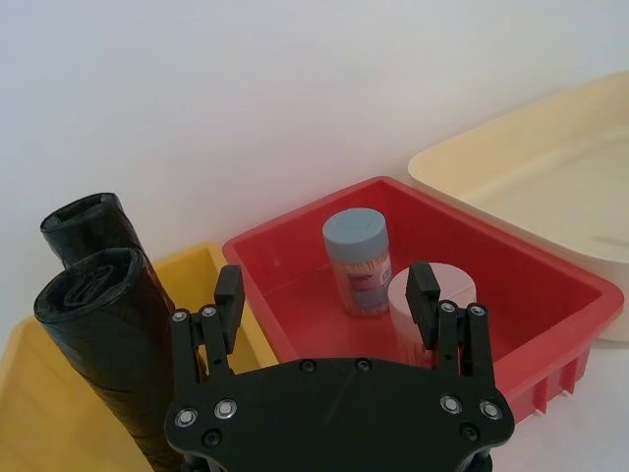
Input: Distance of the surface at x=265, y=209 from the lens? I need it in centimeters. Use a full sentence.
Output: The camera is separated from the surface at x=265, y=209 by 40.9 cm.
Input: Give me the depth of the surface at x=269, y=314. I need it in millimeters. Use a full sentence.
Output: The distance from the camera to the surface at x=269, y=314 is 258 mm.
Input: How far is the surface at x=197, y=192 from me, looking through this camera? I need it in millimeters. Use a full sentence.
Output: Along the camera's viewing axis, the surface at x=197, y=192 is 370 mm out.
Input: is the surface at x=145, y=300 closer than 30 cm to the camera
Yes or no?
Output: Yes.
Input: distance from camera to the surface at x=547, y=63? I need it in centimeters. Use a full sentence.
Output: The camera is separated from the surface at x=547, y=63 by 48.4 cm.
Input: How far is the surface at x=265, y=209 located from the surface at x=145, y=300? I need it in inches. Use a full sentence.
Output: The 3D distance between the surface at x=265, y=209 and the surface at x=145, y=300 comes to 10.0 in.
